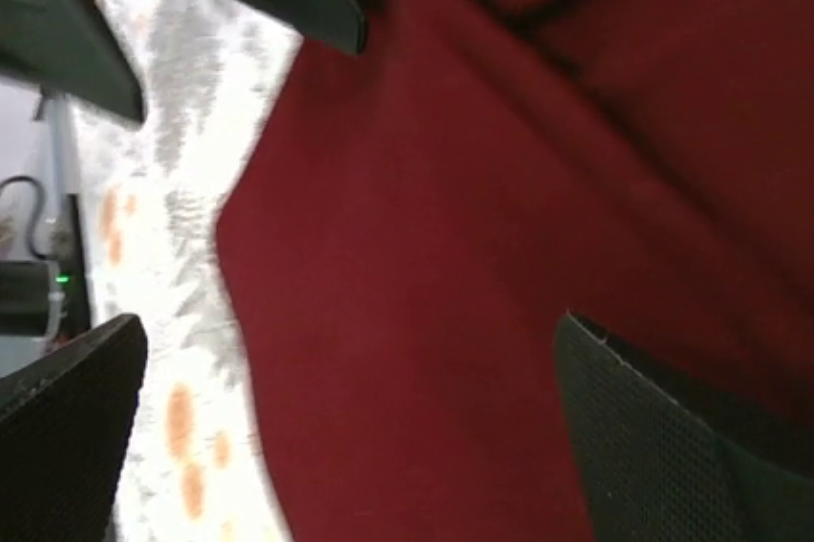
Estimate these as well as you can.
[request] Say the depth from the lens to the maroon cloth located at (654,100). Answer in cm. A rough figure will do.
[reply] 17
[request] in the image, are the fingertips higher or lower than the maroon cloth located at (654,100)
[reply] lower
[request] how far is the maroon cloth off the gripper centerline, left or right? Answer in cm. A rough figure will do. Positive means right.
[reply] 7
